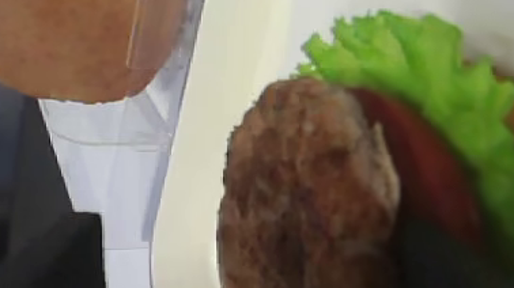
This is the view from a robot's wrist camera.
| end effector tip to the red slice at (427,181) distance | 34 mm |
